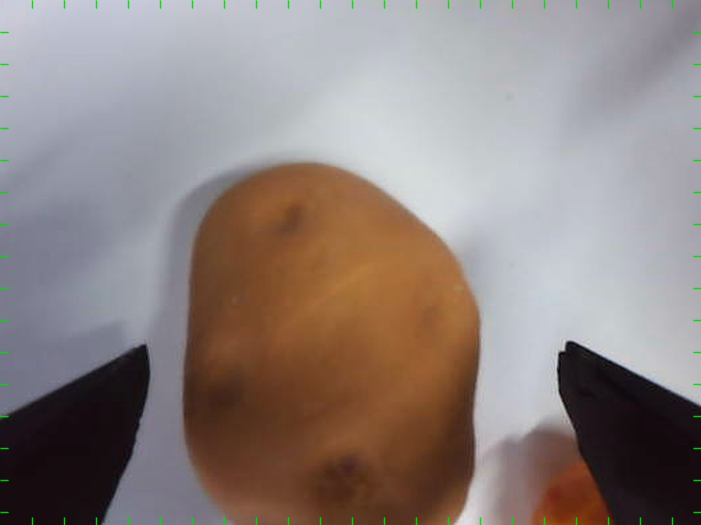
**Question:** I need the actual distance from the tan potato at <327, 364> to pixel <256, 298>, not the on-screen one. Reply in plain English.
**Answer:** It comes to 19 mm.

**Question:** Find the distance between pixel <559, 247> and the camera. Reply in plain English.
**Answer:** Around 176 mm.

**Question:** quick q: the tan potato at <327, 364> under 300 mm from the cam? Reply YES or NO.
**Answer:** YES

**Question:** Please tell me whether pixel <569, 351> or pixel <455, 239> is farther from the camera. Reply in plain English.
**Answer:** Pixel <455, 239> is the more distant one.

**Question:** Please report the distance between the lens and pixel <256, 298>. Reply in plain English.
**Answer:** That's 119 mm.

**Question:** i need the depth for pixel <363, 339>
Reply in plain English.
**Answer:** Close to 117 mm.

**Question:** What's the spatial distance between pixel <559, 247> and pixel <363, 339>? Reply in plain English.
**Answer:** I get 85 mm.

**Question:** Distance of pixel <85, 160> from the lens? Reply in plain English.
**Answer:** Close to 159 mm.

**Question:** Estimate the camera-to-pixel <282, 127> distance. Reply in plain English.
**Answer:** Depth: 163 mm.

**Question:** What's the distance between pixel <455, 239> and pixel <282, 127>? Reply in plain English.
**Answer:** My estimate is 57 mm.

